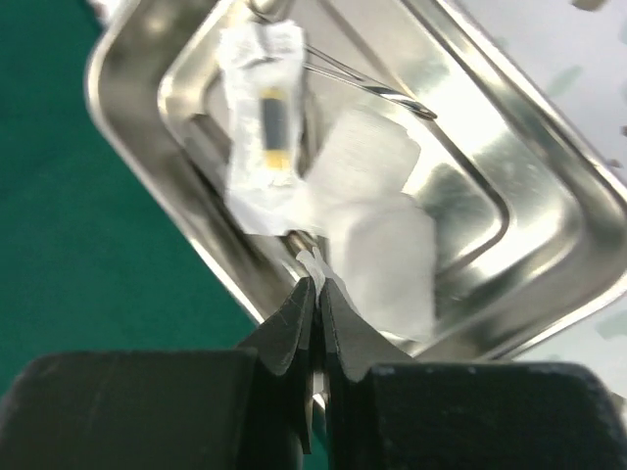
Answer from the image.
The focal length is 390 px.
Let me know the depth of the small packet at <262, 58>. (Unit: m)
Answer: 0.205 metres
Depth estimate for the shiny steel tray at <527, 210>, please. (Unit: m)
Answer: 0.186 metres
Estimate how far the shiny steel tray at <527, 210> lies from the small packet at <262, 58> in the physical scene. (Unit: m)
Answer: 0.157 metres
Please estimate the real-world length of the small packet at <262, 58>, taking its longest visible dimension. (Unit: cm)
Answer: 11.1 centimetres
